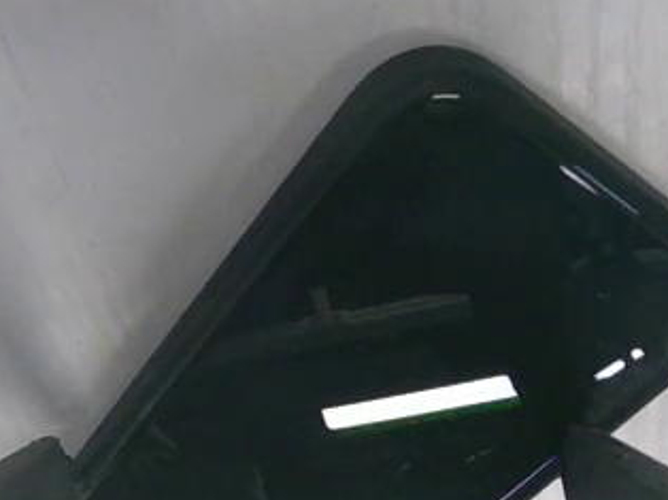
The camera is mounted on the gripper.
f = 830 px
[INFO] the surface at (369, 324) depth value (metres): 0.14
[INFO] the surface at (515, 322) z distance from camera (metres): 0.14
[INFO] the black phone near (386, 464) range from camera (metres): 0.15
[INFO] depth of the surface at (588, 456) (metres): 0.13
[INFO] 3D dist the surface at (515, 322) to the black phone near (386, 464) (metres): 0.04
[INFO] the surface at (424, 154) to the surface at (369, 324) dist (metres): 0.03
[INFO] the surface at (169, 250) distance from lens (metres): 0.14
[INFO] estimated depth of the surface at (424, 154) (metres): 0.12
